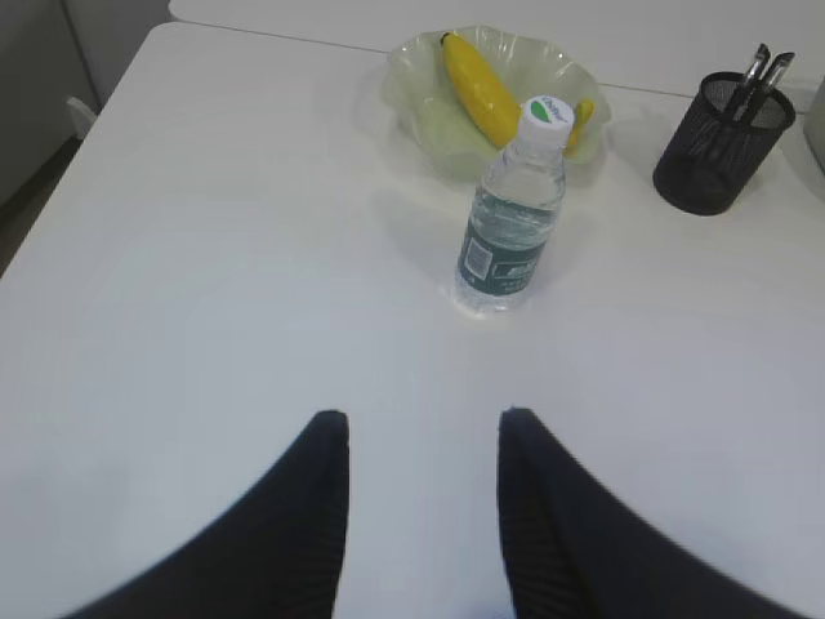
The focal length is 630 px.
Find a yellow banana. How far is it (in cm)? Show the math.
Pixel: (485, 97)
Edges: (460, 100), (495, 74)
Apparent span = sqrt((495 - 460)^2 + (100 - 74)^2) = 44 px
Real span ≈ 4.1 cm
Distance from the camera = focal length * real span / apparent span = 630 * 4.1 / 44 = 58.7 cm
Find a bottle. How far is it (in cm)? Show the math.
Pixel: (520, 194)
Edges: (475, 193), (555, 219)
Apparent span = sqrt((555 - 475)^2 + (219 - 193)^2) = 84 px
Real span ≈ 5.7 cm
Distance from the camera = focal length * real span / apparent span = 630 * 5.7 / 84 = 42.8 cm
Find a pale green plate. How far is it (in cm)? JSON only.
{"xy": [531, 65], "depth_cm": 65.6}
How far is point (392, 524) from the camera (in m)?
0.40
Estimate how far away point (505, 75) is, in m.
0.66
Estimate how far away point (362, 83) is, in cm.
67.1
